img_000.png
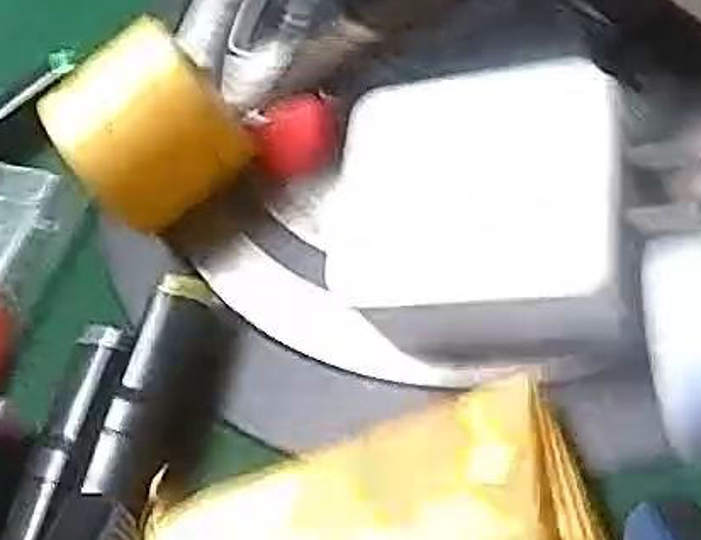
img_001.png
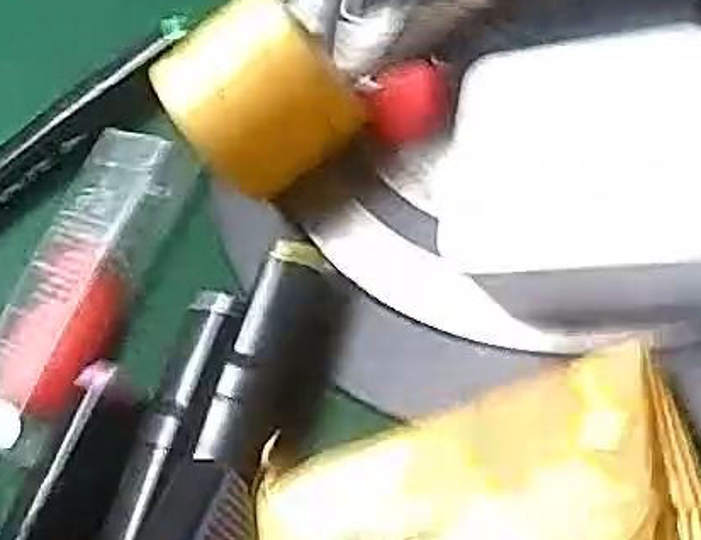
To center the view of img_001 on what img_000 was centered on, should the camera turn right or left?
right
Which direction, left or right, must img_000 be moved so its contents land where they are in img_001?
right
